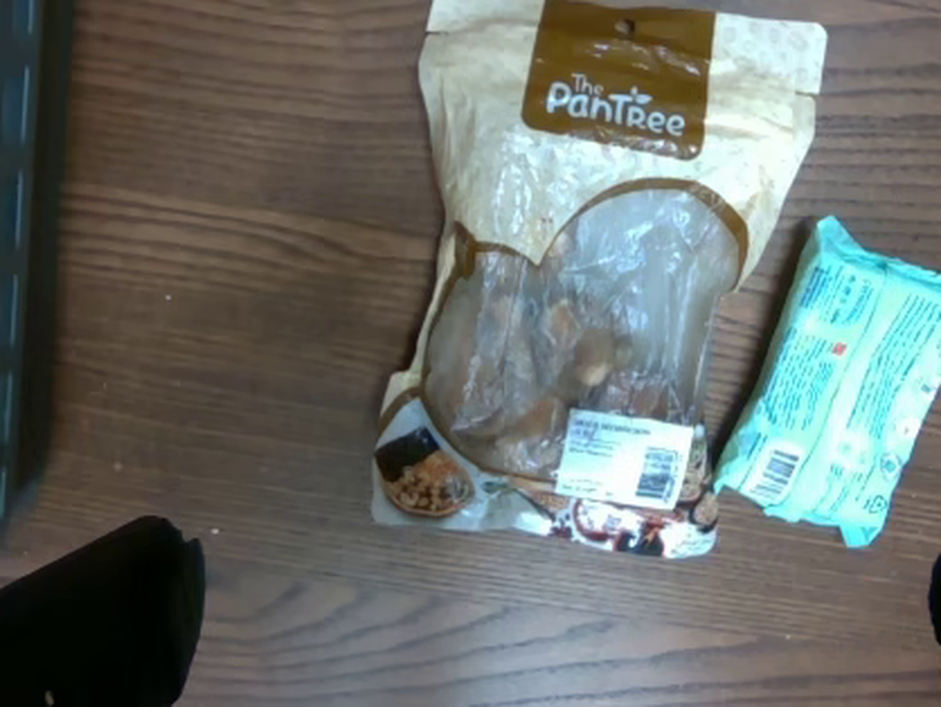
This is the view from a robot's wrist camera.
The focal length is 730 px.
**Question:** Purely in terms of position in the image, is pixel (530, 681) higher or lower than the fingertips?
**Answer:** lower

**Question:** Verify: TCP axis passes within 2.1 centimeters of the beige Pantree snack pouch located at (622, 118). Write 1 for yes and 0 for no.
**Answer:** 0

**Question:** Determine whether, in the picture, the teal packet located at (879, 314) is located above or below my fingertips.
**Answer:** above

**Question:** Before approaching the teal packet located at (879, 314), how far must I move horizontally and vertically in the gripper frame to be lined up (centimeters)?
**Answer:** right: 13.4 centimeters and down: 6.0 centimeters

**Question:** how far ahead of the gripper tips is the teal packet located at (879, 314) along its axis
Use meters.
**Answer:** approx. 0.190 meters

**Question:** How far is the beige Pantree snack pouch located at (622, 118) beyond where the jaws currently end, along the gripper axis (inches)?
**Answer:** approx. 8.3 inches

